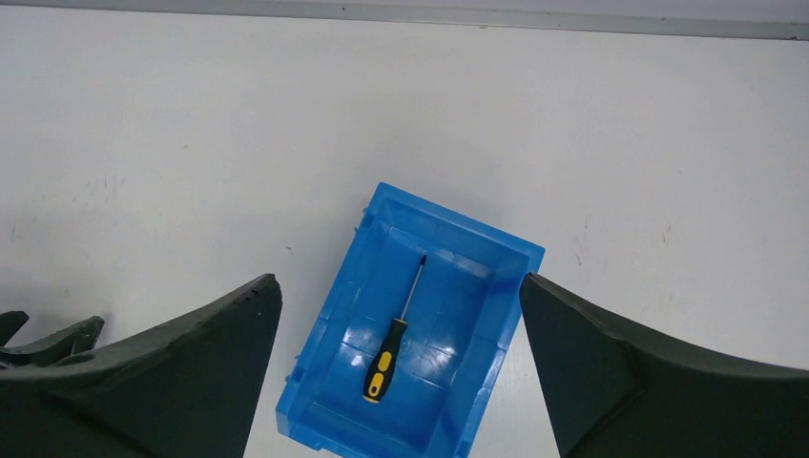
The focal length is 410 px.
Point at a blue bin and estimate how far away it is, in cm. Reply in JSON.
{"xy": [462, 319], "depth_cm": 43.7}
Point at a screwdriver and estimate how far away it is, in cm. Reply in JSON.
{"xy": [383, 364], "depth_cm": 40.7}
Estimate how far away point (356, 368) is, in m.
0.426
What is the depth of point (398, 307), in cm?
44.0
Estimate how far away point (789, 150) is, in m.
0.475
